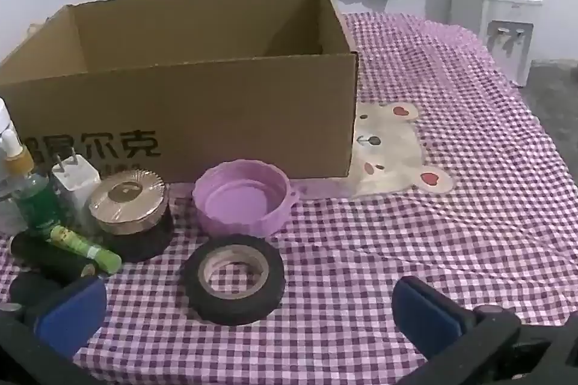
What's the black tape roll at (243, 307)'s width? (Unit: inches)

about 2.8 inches

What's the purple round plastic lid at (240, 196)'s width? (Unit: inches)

about 3.3 inches

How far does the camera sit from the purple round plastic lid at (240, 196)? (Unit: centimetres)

about 37.9 centimetres

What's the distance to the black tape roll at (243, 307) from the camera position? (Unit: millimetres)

about 286 millimetres

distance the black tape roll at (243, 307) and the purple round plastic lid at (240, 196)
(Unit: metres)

about 0.116 metres

